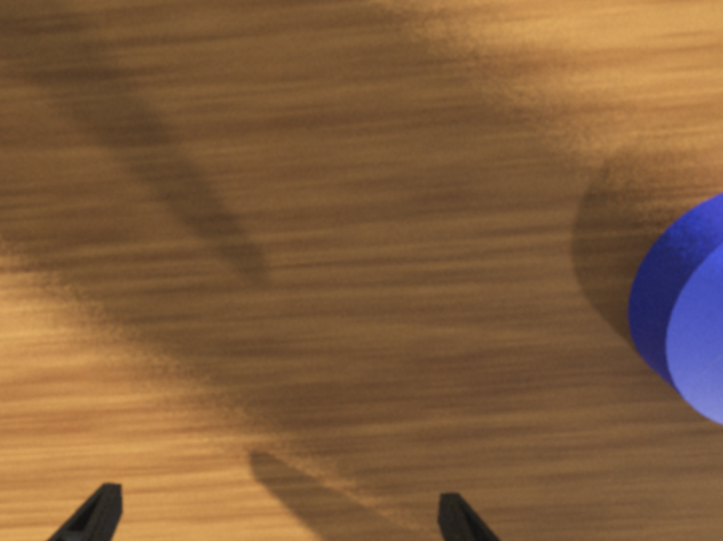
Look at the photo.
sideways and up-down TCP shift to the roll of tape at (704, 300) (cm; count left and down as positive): -10.3, -4.2
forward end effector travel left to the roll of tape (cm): 2.1
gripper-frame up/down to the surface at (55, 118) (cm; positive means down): -8.5
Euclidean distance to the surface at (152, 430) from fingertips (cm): 6.1
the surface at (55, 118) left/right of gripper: left
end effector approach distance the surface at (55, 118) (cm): 3.8
